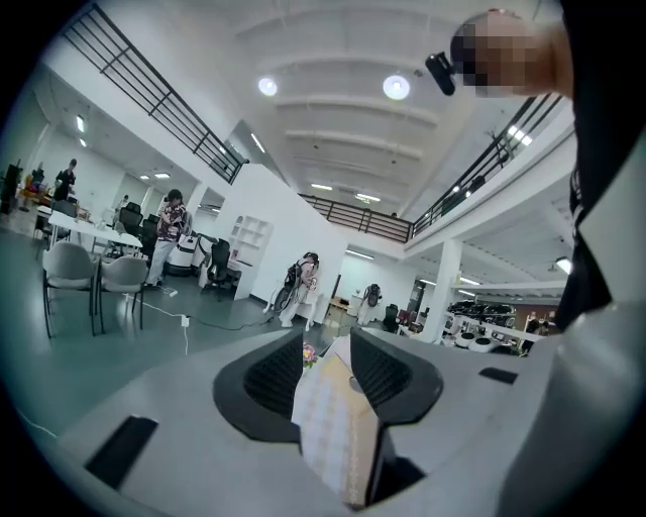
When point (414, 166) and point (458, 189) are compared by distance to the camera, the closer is point (458, 189).
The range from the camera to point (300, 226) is 350 cm.
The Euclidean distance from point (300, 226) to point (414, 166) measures 495 cm.
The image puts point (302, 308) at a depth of 305 cm.
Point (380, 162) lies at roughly 532 cm from the camera.
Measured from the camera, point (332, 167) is 651 cm away.
